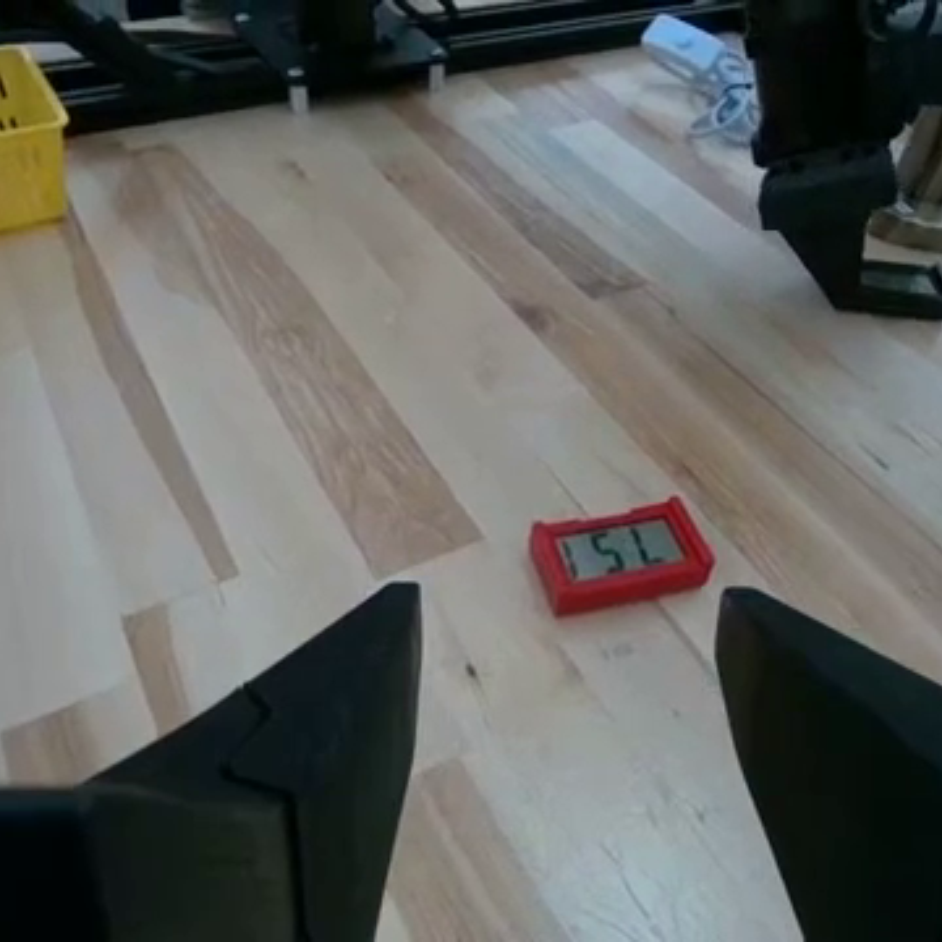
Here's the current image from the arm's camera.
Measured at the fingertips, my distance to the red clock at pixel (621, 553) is 0.21 m.
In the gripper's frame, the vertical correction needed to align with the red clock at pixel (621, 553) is 0.08 m down.
